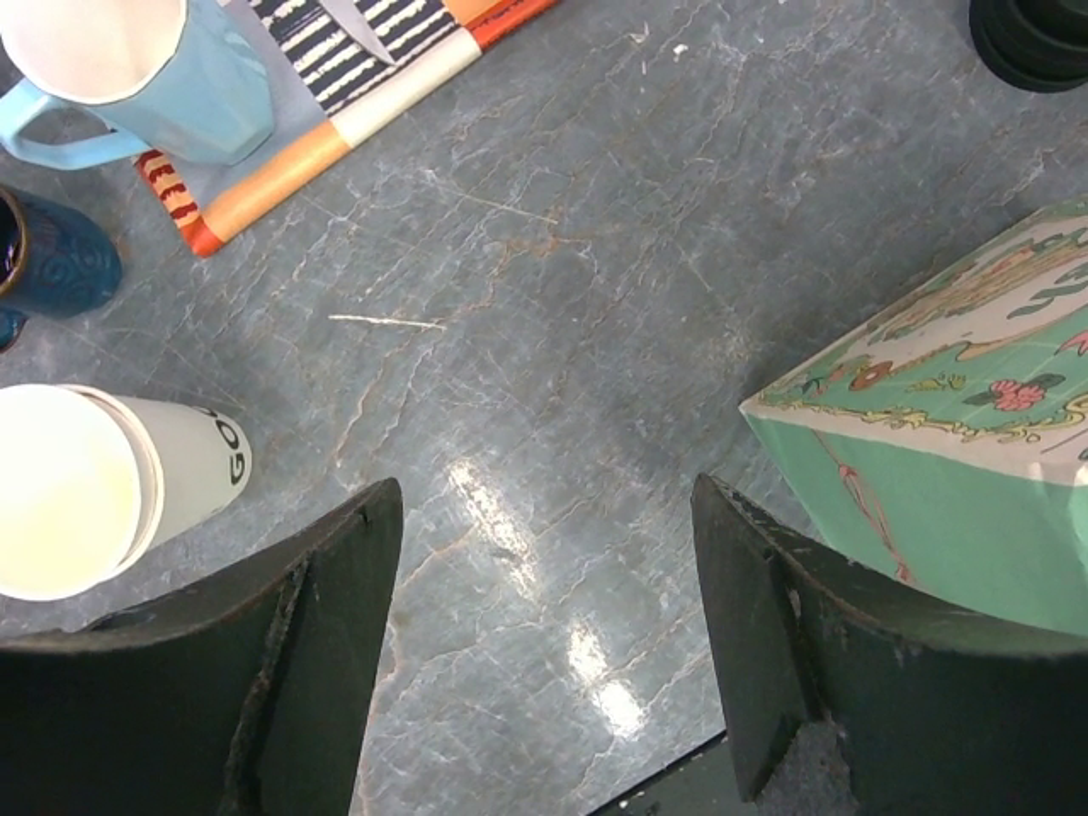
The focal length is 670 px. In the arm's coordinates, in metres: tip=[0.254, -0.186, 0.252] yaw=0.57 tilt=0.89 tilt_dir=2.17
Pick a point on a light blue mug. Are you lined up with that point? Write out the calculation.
Light blue mug: at (164, 68)
Going straight down, the gripper lands at: (567, 448)
Gap right in the picture: about -0.166 m
Gap up in the picture: about 0.166 m
Picture right, in the arm's axes = (cos(yaw), sin(yaw)) = (cos(0.57), sin(0.57)) = (0.842, 0.540)
Picture up, in the arm's axes = (-sin(yaw), cos(yaw)) = (-0.540, 0.842)
Move = gap right * picture right + gap up * picture up = -0.166 * (0.842, 0.540) + 0.166 * (-0.540, 0.842) = (-0.229, 0.050) m
Goal = tip + move = (0.254, -0.186) + (-0.229, 0.050) = (0.025, -0.136) m
Length of the move = sqrt((-0.229)^2 + 0.050^2) = 0.234 m
Lined up (within 0.02 m)? 0.234 >= 0.02, so no
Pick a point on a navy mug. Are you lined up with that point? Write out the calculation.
Navy mug: at (58, 259)
Going straight down, the gripper lands at: (567, 448)
Gap right in the picture: about -0.257 m
Gap up in the picture: about 0.101 m
Picture right, in the arm's axes = (cos(yaw), sin(yaw)) = (cos(0.57), sin(0.57)) = (0.842, 0.540)
Picture up, in the arm's axes = (-sin(yaw), cos(yaw)) = (-0.540, 0.842)
Move = gap right * picture right + gap up * picture up = -0.257 * (0.842, 0.540) + 0.101 * (-0.540, 0.842) = (-0.271, -0.054) m
Goal = tip + move = (0.254, -0.186) + (-0.271, -0.054) = (-0.017, -0.240) m
Length of the move = sqrt((-0.271)^2 + (-0.054)^2) = 0.276 m
Lined up (within 0.02 m)? 0.276 >= 0.02, so no
